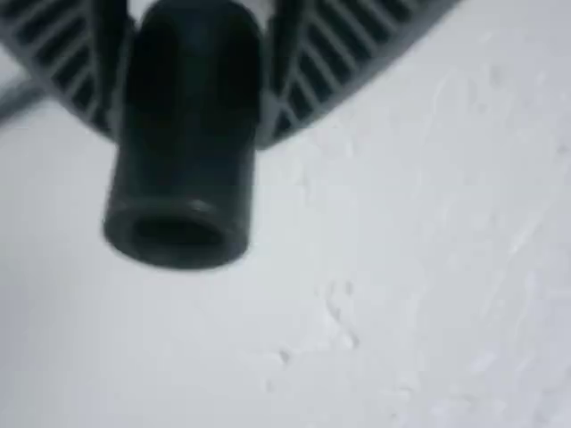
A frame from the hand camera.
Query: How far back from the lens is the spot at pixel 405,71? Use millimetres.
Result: 216
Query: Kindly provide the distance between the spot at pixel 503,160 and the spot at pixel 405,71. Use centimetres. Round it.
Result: 8
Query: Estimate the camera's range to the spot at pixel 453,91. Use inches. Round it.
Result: 9
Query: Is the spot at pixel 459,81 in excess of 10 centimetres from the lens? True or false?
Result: True.
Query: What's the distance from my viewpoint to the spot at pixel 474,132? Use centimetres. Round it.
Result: 23
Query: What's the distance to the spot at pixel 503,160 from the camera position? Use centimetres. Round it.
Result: 23
